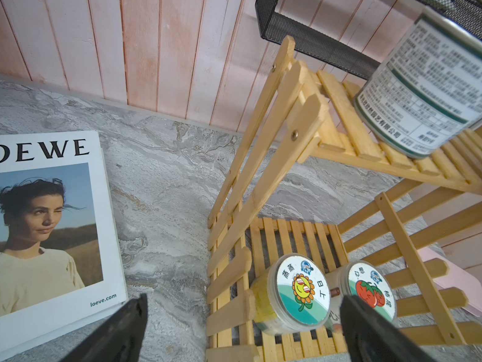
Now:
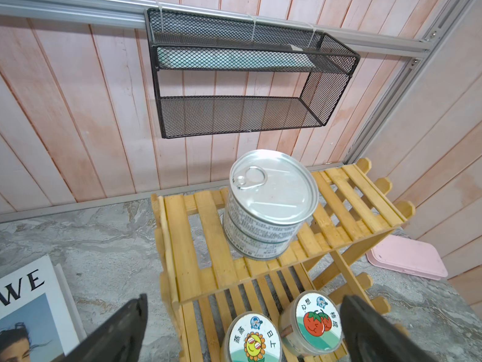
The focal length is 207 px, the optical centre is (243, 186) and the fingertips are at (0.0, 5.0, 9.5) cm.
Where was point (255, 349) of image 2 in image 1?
[304, 291]
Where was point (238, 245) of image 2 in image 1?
[383, 122]
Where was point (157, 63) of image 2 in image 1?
out of view
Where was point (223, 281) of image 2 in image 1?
[364, 149]
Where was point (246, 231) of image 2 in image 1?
[424, 87]
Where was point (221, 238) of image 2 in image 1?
[355, 116]
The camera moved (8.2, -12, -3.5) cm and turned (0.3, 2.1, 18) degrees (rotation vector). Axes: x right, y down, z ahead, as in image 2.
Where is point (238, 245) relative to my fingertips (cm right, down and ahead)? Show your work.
Match in image 1: (383, 122)
Lens distortion: small
Without the rotation = (383, 122) rotated by (-0.3, -2.1, -18) degrees = (346, 87)
Disparity in y = 87 - 245 = -158 px
Pixels from centre = 87 - 186 = -99 px
Depth = (focal length * move down - pixels from centre * move ahead) / disparity = (207 * (-12) - (-99) * (-3.5)) / (-158) = (-2484 - 346.5) / (-158) = -2830.5 / (-158) = 17.9 cm
Right of the camera: about -0.5 cm
Down from the camera: about 4.8 cm
Offset = (right, down, depth) - fingertips = (-0.5, 4.8, 17.9) - (0.0, 5.0, 9.5) = (-0.5, -0.2, 8.4) cm
Between the fingers? no
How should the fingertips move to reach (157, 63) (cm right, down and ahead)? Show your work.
Match in image 1: out of view, so can't triangulate
Estimated depth: about 24.8 cm
Right of the camera: about -10.4 cm
Down from the camera: about -13.8 cm
Offset = (right, down, depth) - fingertips = (-10.4, -13.8, 24.8) - (0.0, 5.0, 9.5) = (-10.4, -18.8, 15.3) cm
Between the fingers? no
